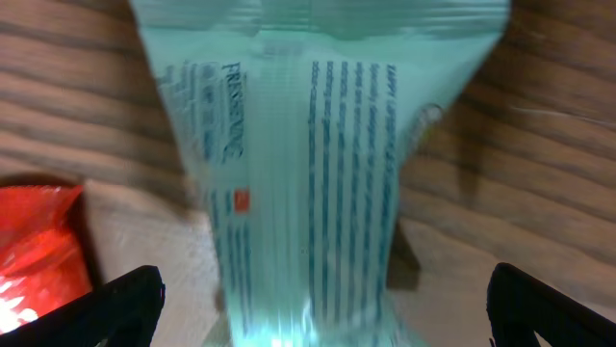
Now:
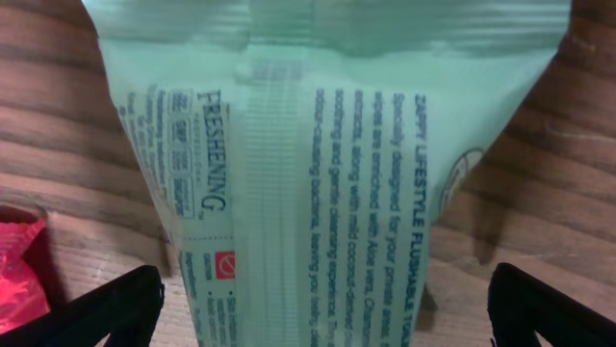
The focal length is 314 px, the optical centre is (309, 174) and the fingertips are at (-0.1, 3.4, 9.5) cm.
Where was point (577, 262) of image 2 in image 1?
[543, 226]
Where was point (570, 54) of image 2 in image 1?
[520, 41]
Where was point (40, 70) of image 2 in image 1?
[87, 56]
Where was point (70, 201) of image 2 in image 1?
[104, 169]
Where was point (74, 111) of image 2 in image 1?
[114, 90]
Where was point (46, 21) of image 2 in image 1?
[95, 15]
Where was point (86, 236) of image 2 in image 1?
[116, 201]
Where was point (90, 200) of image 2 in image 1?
[122, 169]
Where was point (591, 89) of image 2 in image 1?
[543, 70]
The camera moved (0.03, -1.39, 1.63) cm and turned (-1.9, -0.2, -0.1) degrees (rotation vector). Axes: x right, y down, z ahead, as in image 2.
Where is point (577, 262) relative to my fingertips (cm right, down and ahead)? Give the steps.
Same point in image 1: (543, 226)
Lens distortion: small
Corrected for the turn = (543, 226) rotated by (1.9, 0.2, 0.1) degrees = (543, 216)
Shift in y = 216 - 262 = -46 px
Pixels from centre = 216 - 174 = 42 px
Depth = (focal length * move down - pixels from centre * move ahead) / shift = (314 * (-1.39) - 42 * 1.63) / (-46) = (-436.46 - 68.46) / (-46) = -504.92 / (-46) = 11.0 cm
Right of the camera ~ 9.6 cm
Down from the camera ~ 3.1 cm
From the fingertips = (right, down, depth) - fingertips = (9.6, 3.1, 11.0) - (-0.1, 3.4, 9.5) = (9.7, -0.3, 1.5) cm
If I closed now, would that point be between the fingertips? no
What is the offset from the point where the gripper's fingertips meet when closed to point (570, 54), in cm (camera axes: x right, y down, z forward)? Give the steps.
Same point in image 1: (520, 41)
Lens distortion: small
Corrected for the turn = (520, 41) rotated by (1.9, 0.2, 0.1) degrees = (525, 29)
Shift in x = 525 - 570 = -45 px
Pixels from centre = 525 - 309 = 216 px
Depth = (focal length * move right - pixels from centre * move ahead) / shift = (314 * 0.03 - 216 * 1.63) / (-45) = (9.42 - 352.08) / (-45) = -342.66 / (-45) = 7.6 cm
Right of the camera = (x - centre x) * depth / focal length = (570 - 309) * 7.6 / 314 = 6.3 cm
Down from the camera = (y - centre y) * depth / focal length = (54 - 174) * 7.6 / 314 = -2.9 cm
From the fingertips = (right, down, depth) - fingertips = (6.3, -2.9, 7.6) - (-0.1, 3.4, 9.5) = (6.4, -6.3, -1.9) cm
If I closed now, would that point be between the fingertips? no
